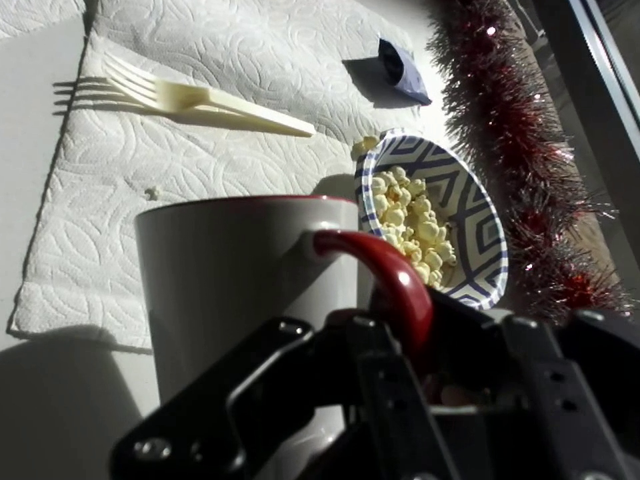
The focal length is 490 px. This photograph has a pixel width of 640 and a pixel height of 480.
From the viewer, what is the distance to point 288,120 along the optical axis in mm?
351

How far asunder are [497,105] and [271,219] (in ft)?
1.43

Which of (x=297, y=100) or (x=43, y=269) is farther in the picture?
(x=297, y=100)

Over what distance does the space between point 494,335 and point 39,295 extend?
19.8 centimetres

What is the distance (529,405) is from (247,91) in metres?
0.30

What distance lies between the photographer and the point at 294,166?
34.7cm

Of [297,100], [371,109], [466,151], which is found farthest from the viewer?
[466,151]

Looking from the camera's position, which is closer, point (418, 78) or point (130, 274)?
point (130, 274)

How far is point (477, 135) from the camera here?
0.51 meters

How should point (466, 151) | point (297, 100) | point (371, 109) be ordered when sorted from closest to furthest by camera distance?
1. point (297, 100)
2. point (371, 109)
3. point (466, 151)

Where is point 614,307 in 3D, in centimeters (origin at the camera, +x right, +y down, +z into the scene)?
(24.5, 5.6, 41.4)

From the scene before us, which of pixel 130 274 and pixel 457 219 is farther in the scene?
pixel 457 219

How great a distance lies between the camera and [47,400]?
208 millimetres

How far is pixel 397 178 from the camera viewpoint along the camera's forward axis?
386 millimetres

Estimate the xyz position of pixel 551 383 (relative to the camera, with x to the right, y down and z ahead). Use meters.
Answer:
(0.042, 0.026, 0.091)

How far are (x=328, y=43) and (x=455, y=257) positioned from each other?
212mm

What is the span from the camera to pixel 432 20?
559 mm

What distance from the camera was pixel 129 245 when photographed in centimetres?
25.6

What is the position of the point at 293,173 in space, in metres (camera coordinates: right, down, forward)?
(-0.019, -0.047, 0.344)

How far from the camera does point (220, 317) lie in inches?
5.95

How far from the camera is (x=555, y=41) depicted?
68.6cm

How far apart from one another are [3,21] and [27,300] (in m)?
0.16

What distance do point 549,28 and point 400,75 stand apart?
0.39 meters
